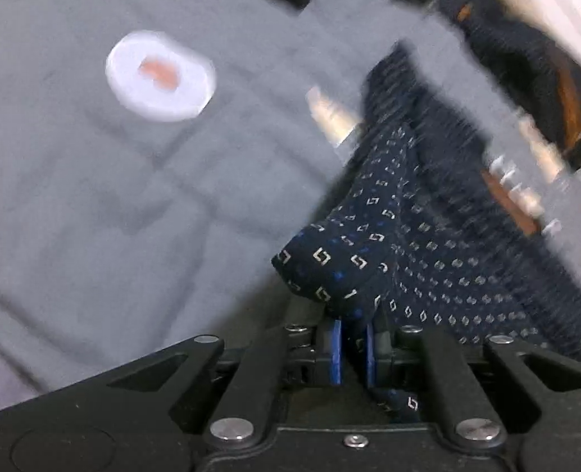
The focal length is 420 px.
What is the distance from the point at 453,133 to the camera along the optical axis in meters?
0.394

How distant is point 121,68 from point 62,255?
11.5 cm

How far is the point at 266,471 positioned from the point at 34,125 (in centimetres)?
18.4

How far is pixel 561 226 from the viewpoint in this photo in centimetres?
63.6

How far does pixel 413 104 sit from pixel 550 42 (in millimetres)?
799

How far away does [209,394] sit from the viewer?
8.5cm

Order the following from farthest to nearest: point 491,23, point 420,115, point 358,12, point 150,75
1. point 491,23
2. point 358,12
3. point 420,115
4. point 150,75

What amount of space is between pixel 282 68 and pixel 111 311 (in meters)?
0.227

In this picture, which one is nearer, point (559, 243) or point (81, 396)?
point (81, 396)

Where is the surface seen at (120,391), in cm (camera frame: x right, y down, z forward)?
(-3.3, 3.0, 7.2)

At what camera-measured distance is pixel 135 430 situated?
2.44 inches

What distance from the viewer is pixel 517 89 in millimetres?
811

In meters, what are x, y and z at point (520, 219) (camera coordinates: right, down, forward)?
(0.301, -0.019, 0.496)

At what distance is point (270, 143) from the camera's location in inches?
10.38

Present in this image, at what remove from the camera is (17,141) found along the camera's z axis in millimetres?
160

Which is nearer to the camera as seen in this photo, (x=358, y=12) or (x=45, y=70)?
(x=45, y=70)

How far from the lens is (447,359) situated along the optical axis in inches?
3.34

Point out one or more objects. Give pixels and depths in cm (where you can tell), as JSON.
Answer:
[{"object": "grey bedspread", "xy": [63, 184], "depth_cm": 16.8}, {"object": "navy patterned garment", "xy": [434, 240]}]
